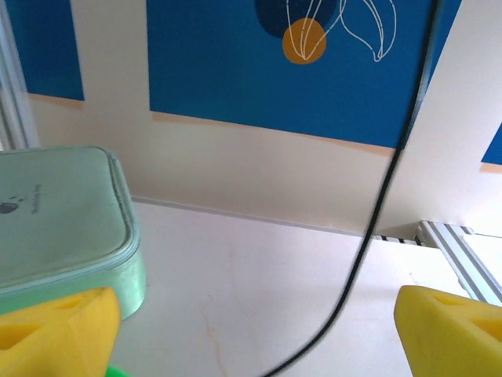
Input: If we only count the gripper's forward direction, how far is the mint-green fabric case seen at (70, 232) from the fingertips (cm)? Round it. Reply in plain English.
Output: 17 centimeters in the pointing direction.
Input: Does the end effector need a leftward or rightward shift to align with the mint-green fabric case? Reply in plain English.
Output: The answer is left.
